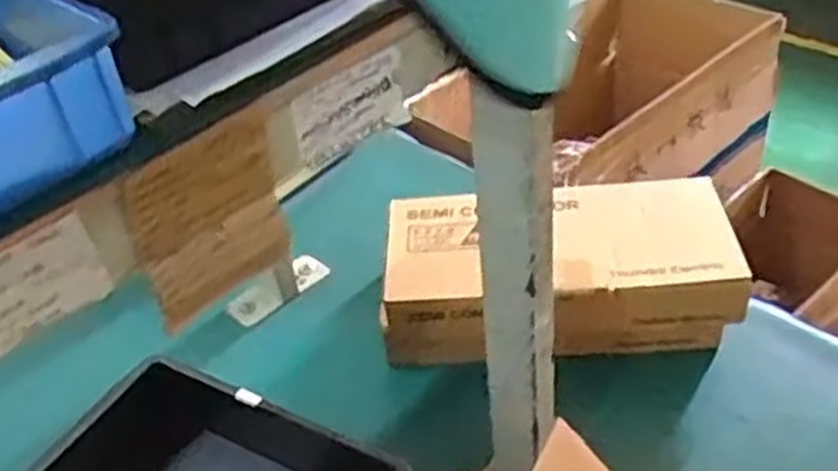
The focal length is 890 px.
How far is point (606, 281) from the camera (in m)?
0.827
